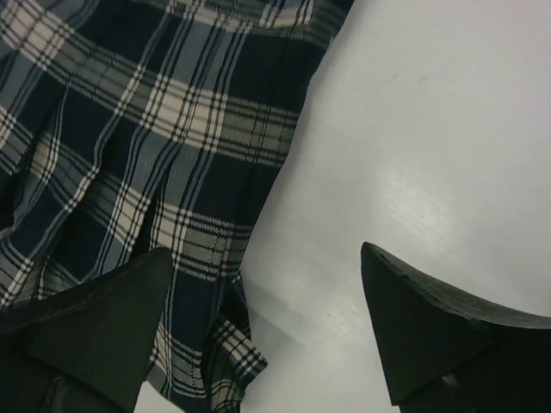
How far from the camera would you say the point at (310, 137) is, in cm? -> 26.1
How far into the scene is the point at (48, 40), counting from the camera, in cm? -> 27.0
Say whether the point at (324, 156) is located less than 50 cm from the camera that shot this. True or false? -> true
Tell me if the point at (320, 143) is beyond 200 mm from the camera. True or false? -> true
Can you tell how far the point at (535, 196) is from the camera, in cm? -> 24.3
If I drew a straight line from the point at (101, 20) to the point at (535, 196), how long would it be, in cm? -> 35.1
